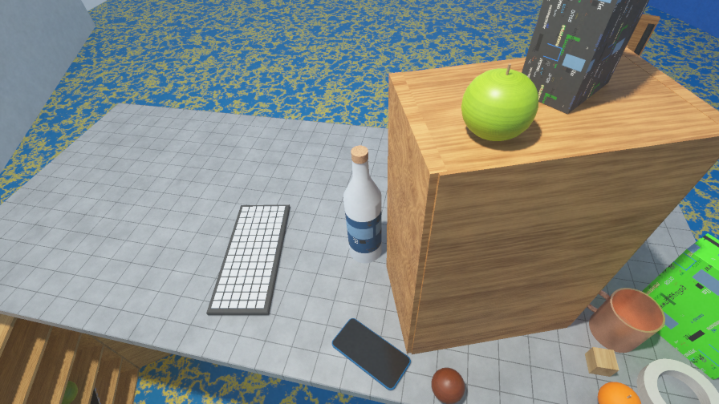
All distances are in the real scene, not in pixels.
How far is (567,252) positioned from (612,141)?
182 mm

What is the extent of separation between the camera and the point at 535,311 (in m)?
0.633

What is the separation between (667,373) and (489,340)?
0.302 meters

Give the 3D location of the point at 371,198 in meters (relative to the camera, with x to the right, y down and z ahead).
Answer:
(0.024, -0.007, 0.699)

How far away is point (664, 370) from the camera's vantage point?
2.087 feet

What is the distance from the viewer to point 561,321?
689 mm

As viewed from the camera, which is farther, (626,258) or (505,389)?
(505,389)

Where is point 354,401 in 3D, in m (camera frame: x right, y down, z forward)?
(-0.020, 0.783, 1.434)

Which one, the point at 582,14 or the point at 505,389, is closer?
the point at 582,14

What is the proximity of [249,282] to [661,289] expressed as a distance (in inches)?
31.30

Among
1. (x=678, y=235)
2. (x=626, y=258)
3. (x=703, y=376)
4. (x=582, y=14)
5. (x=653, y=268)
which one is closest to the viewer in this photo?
(x=582, y=14)

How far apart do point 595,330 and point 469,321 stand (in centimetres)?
27.6

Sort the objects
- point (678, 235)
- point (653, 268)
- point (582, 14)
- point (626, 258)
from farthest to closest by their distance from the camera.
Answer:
1. point (678, 235)
2. point (653, 268)
3. point (626, 258)
4. point (582, 14)

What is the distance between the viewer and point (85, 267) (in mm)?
870

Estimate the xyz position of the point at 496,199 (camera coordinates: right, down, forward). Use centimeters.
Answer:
(14.5, -0.3, 38.9)

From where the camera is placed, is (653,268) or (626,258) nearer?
(626,258)

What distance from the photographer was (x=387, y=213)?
68.1 cm

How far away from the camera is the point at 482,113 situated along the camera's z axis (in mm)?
343

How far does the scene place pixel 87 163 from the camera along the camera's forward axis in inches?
44.49

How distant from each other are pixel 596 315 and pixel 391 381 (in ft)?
1.344

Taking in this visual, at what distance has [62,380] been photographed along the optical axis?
1.145 m

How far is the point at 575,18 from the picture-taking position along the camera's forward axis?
13.78 inches

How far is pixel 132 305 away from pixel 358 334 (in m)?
0.499
